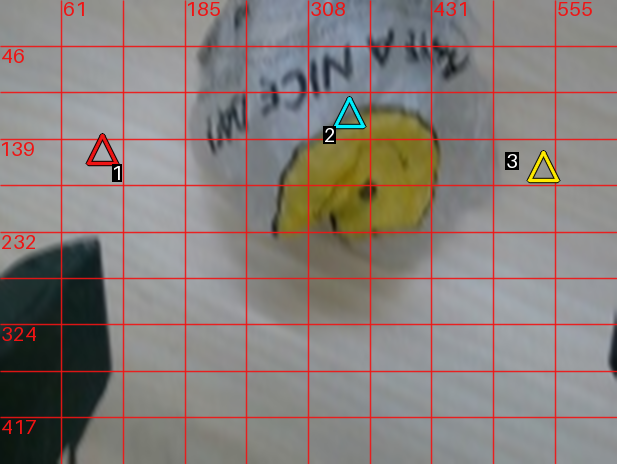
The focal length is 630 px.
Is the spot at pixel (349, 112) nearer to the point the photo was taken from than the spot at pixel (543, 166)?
yes
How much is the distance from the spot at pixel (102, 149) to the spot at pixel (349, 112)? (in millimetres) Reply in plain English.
The spot at pixel (102, 149) and the spot at pixel (349, 112) are 122 millimetres apart.
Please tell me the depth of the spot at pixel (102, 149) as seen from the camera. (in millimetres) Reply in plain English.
From the lens, the spot at pixel (102, 149) is about 271 millimetres away.
